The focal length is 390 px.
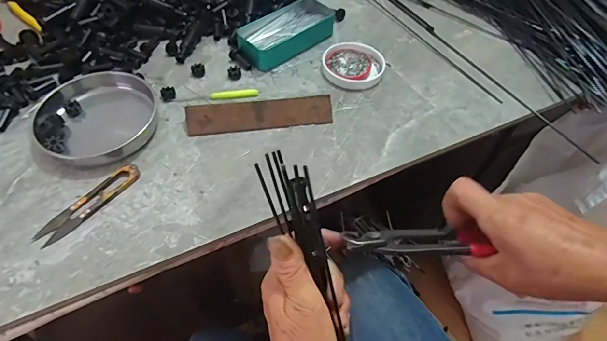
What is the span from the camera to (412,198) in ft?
3.667

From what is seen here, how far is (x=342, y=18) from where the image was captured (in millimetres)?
646

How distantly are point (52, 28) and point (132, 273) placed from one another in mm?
420

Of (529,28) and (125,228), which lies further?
(529,28)

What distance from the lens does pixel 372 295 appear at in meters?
0.551

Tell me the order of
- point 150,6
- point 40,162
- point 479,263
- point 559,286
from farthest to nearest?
point 150,6, point 40,162, point 479,263, point 559,286

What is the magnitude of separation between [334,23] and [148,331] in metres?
0.582

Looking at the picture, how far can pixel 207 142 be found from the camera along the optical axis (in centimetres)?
47.5

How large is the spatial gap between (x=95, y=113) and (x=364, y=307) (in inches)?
17.75

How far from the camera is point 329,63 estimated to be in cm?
56.8

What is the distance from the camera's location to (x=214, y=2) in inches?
24.32

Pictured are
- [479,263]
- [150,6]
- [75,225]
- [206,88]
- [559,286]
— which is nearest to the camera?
[559,286]

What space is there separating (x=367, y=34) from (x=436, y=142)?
0.237 metres

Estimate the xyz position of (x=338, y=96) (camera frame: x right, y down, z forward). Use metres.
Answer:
(0.048, -0.103, 0.535)

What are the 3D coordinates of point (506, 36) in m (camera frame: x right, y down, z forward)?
(0.334, -0.221, 0.641)

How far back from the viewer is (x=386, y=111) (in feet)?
1.702

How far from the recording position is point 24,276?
36.4cm

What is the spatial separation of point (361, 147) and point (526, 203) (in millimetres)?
215

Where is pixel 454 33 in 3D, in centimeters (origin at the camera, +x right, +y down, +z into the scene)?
(24.8, -22.7, 63.9)

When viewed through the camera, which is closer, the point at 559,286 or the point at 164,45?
the point at 559,286

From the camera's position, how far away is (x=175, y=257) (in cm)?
38.6

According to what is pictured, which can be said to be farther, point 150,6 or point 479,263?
point 150,6

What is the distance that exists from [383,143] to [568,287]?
258 mm
